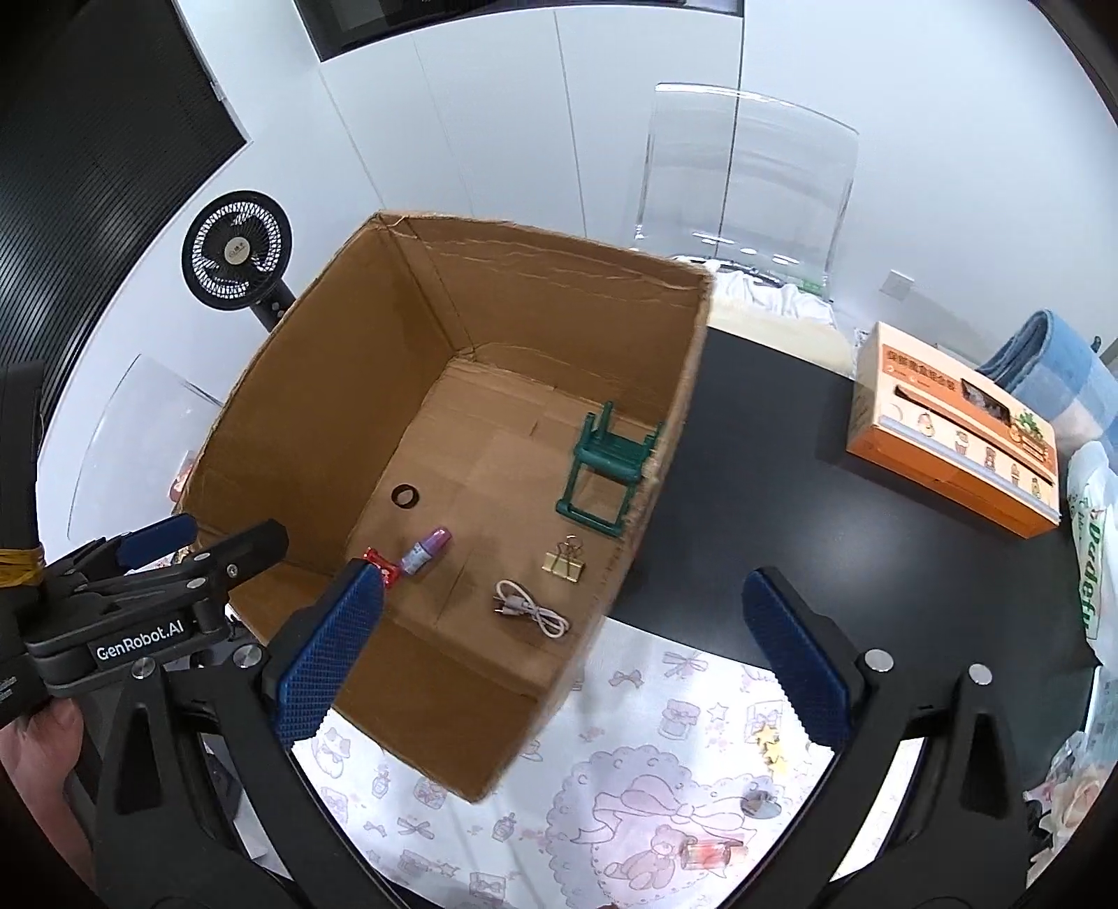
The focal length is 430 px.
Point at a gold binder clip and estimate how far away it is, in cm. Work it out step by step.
Pixel: (564, 563)
Edge pixels: (558, 576), (575, 535)
Size in the image = sqrt((575 - 558)^2 + (576 - 535)^2) = 44 px
Real size: about 4.0 cm
Distance from the camera = focal length * real size / size in the image = 430 * 4.0 / 44 = 39.1 cm
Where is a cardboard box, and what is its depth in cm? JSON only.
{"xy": [448, 358], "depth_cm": 47.6}
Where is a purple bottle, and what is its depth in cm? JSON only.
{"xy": [428, 547], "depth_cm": 38.1}
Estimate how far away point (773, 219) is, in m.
0.94
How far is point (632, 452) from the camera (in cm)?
39.2
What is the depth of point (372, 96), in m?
0.95
